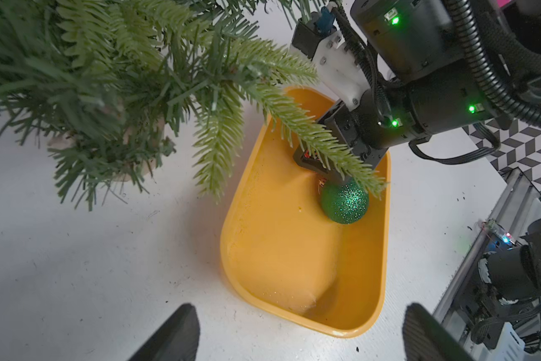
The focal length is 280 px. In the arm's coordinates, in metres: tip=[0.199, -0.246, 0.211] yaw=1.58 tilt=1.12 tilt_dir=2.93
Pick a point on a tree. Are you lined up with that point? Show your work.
Tree: pixel (56, 5)
Spot straight below the gripper: (185, 336)
Offset right in the image ≈ -0.091 m
Offset up in the image ≈ 0.081 m
Image right, in the arm's axes = (cos(yaw), sin(yaw)) = (cos(1.58), sin(1.58)) = (-0.009, 1.000)
Image up, in the arm's axes = (-sin(yaw), cos(yaw)) = (-1.000, -0.009)
Move = offset right * image right + offset up * image up = -0.091 * (-0.009, 1.000) + 0.081 * (-1.000, -0.009) = (-0.080, -0.092) m
Target = tip + move = (0.199, -0.246) + (-0.080, -0.092) = (0.119, -0.338) m
Distance to move = sqrt((-0.080)^2 + (-0.092)^2) = 0.122 m
Lined up (within 0.02 m)? 0.122 >= 0.02, so no
